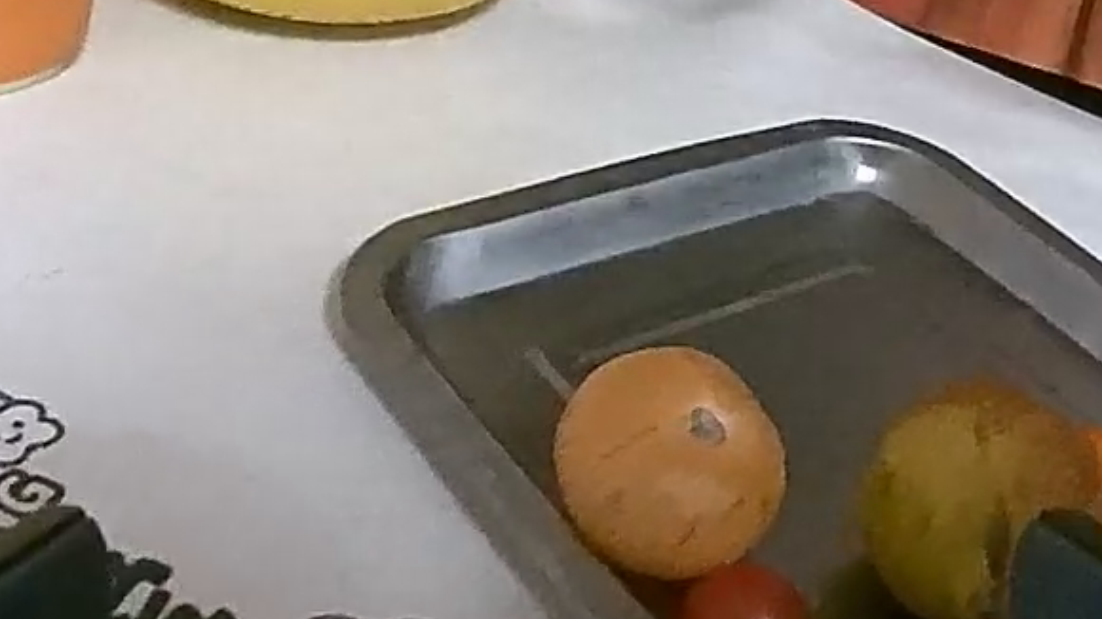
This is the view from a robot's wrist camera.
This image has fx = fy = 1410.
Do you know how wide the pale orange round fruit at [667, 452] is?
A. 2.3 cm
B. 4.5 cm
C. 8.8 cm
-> B. 4.5 cm
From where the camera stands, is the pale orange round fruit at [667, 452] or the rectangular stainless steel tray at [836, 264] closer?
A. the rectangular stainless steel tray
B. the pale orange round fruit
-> B. the pale orange round fruit
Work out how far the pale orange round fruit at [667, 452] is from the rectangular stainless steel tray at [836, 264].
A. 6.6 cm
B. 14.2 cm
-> B. 14.2 cm
